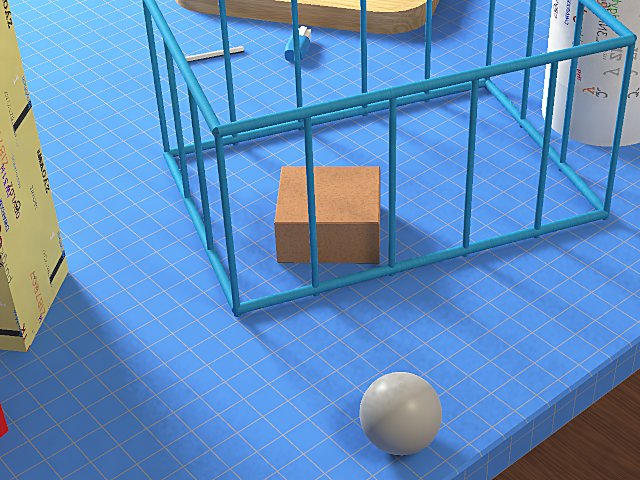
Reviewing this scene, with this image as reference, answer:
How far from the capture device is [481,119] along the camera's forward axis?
33.55 inches

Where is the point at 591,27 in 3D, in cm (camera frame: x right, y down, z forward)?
(17.9, -14.0, 76.9)

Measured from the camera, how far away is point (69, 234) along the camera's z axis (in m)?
0.764

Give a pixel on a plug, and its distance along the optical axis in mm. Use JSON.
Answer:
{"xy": [304, 44], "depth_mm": 923}

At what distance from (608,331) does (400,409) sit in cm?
16.1

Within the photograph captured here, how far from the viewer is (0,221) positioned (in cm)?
62.8

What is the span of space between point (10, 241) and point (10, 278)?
0.021 meters

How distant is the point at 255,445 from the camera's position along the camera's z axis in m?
0.618

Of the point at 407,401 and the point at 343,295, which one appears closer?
the point at 407,401

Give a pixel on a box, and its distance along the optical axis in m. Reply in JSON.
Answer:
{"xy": [336, 215], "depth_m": 0.716}

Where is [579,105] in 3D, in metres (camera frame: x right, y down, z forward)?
(0.180, -0.093, 0.808)

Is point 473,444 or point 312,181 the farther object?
point 312,181

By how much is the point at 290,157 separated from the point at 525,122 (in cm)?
17.0

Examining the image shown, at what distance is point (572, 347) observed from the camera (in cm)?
66.7

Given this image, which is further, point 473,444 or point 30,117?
point 30,117

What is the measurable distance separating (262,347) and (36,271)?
0.140 meters

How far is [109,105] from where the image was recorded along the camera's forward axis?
88.5 cm

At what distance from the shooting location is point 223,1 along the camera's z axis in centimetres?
76.6

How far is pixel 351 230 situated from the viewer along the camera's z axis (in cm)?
71.3
